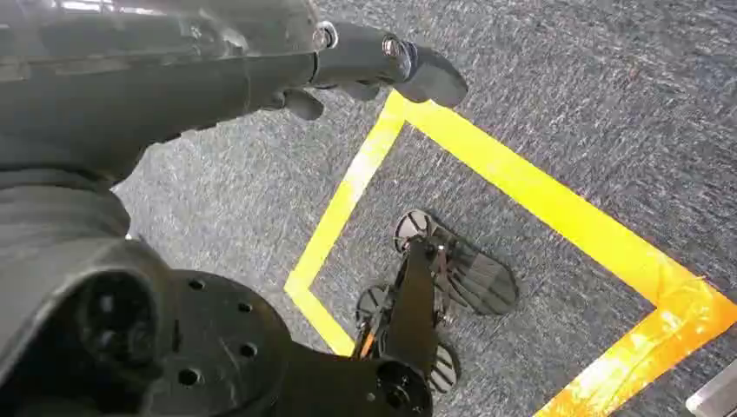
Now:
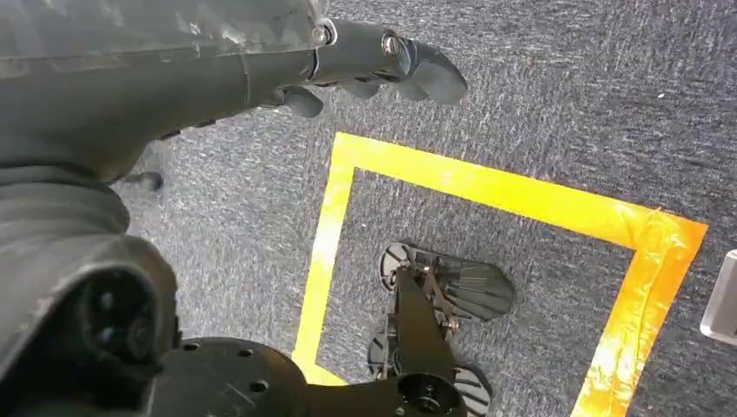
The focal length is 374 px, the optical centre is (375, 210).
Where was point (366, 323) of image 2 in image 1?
[366, 272]
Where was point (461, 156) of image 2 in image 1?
[517, 149]
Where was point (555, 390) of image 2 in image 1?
[519, 397]
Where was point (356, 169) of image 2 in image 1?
[406, 124]
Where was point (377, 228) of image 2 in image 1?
[407, 189]
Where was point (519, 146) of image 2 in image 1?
[582, 160]
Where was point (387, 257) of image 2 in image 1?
[407, 221]
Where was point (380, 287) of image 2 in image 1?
[390, 245]
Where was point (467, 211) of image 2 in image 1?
[501, 205]
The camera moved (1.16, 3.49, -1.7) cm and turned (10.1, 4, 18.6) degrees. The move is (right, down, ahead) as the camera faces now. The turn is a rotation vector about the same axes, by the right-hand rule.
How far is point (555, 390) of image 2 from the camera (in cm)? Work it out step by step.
In image 1: (519, 397)
Lens distortion: small
Without the rotation = (519, 397) rotated by (-10.1, -4, -18.6) degrees = (568, 421)
Parallax in y = 421 - 390 = 31 px
Pixels from centre = 421 - 210 = 211 px
Depth = (focal length * move down - pixels from centre * move ahead) / parallax = (374 * 3.49 - 211 * (-1.7)) / 31 = (1305.26 - (-358.7)) / 31 = 1663.96 / 31 = 53.7 cm
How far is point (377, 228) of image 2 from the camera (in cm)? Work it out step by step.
In image 1: (407, 189)
Lens distortion: small
Without the rotation = (407, 189) rotated by (-10.1, -4, -18.6) degrees = (384, 249)
Parallax in y = 249 - 228 = 21 px
Pixels from centre = 249 - 210 = 39 px
Depth = (focal length * move down - pixels from centre * move ahead) / parallax = (374 * 3.49 - 39 * (-1.7)) / 21 = (1305.26 - (-66.3)) / 21 = 1371.56 / 21 = 65.3 cm
